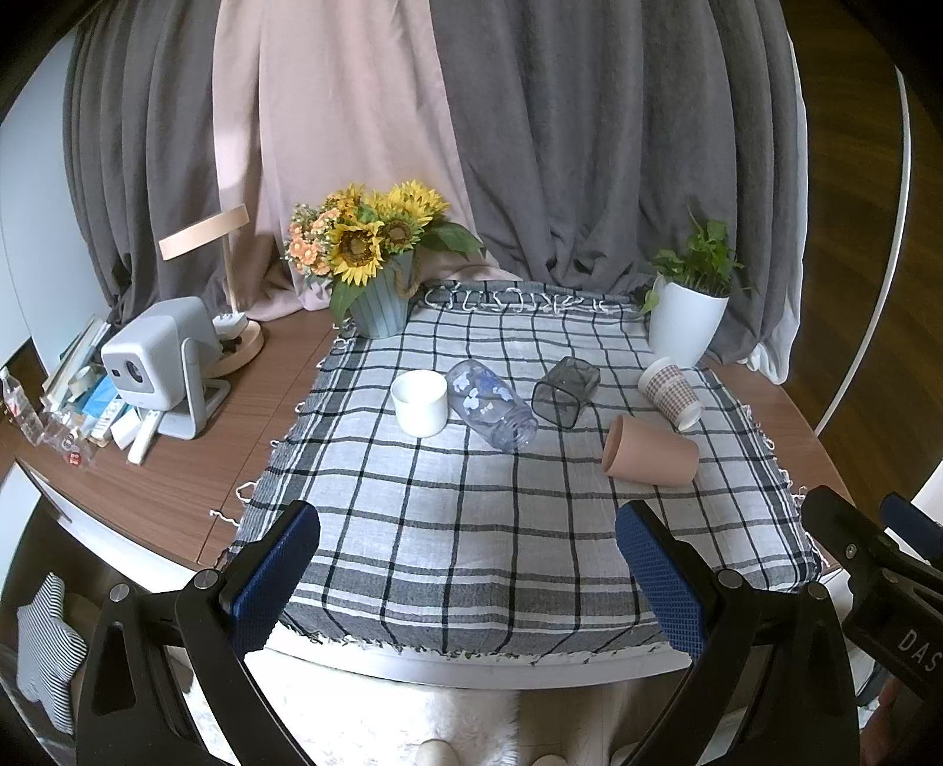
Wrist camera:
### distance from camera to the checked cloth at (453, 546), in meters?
approx. 0.343m

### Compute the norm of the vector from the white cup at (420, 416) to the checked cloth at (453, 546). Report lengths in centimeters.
approx. 15.9cm

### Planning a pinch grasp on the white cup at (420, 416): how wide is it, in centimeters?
approx. 6.4cm

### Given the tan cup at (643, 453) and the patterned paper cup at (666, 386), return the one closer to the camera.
the tan cup

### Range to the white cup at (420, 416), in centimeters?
approx. 42.9cm

